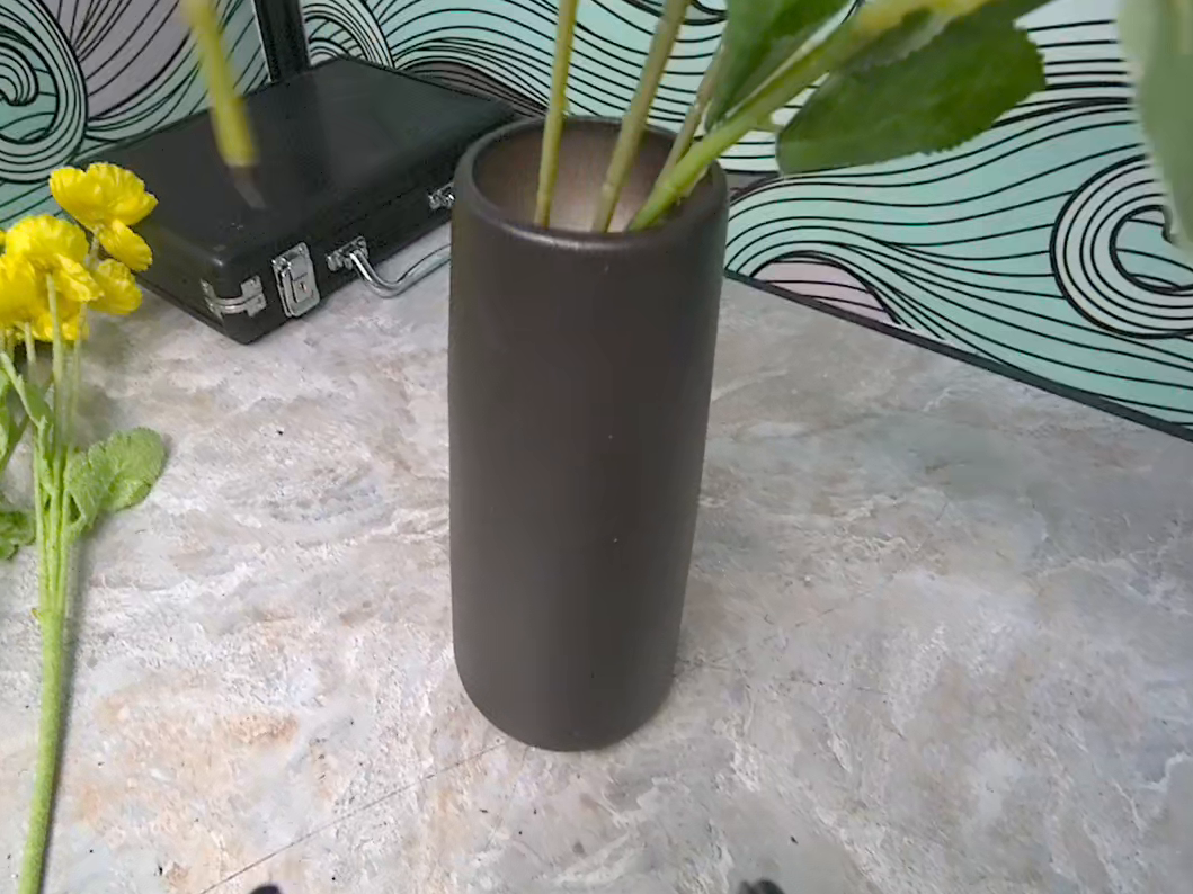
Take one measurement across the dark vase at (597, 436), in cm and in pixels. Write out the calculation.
True span ≈ 8.0 cm
Edges: (450, 427), (704, 443)
Span in pixels = √((704 − 450)² + (443 − 427)²) = 255 px
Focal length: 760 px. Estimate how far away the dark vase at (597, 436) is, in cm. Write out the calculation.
Distance = focal length × true span / span in pixels = 760 × 8.0 / 255 = 23.8 cm
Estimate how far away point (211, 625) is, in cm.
37.2
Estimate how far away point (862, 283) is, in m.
0.550
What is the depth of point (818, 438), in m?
0.459
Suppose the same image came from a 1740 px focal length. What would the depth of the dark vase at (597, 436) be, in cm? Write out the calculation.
Distance = focal length × true span / span in pixels = 1740 × 8.0 / 255 = 54.6 cm
